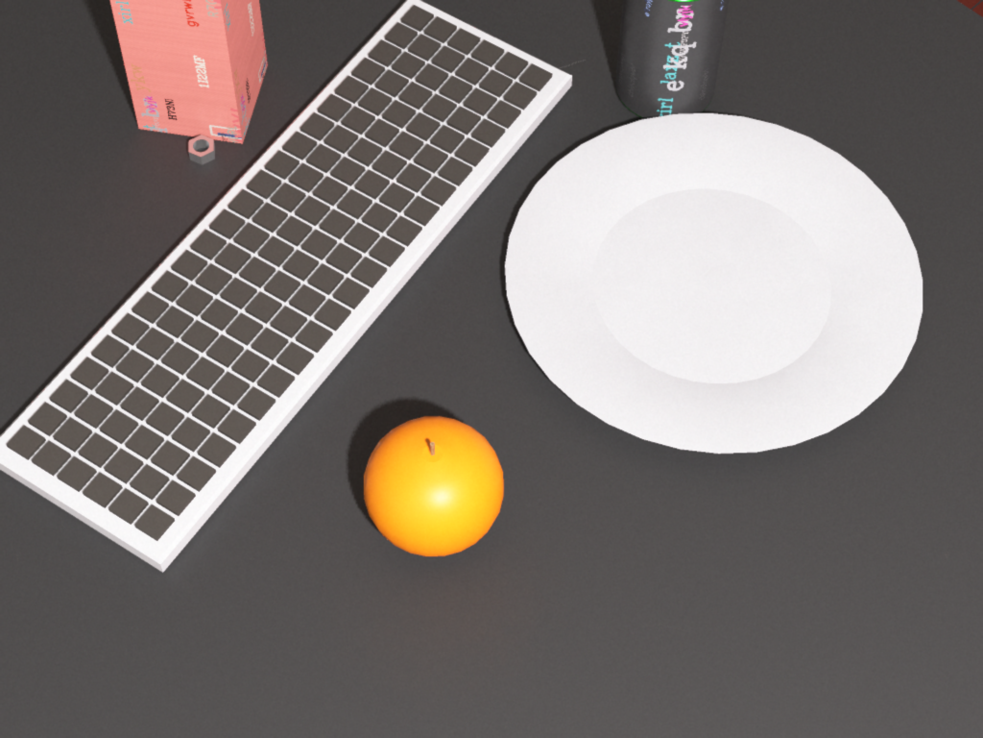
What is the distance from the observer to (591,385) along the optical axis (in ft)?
3.74

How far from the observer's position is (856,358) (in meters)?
1.15

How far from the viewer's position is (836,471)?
44.20 inches

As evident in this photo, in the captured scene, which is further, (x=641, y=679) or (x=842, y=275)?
(x=842, y=275)

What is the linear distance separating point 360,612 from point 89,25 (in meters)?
0.48

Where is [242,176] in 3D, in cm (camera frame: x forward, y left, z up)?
(122.3, 15.9, 12.3)

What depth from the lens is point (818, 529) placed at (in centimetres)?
110.2

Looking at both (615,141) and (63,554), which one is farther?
(615,141)

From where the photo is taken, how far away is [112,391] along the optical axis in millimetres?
1128

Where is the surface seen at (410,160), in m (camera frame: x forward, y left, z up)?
(1.228, 0.052, 0.133)

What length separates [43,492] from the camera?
110.0cm

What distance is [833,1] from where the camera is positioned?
132.6 cm

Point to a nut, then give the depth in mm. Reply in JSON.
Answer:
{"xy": [199, 144], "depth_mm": 1247}

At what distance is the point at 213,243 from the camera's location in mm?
1188

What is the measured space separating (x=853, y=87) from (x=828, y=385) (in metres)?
0.25

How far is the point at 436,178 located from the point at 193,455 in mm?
244

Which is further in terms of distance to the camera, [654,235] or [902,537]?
[654,235]

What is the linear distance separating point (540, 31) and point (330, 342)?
0.30 m
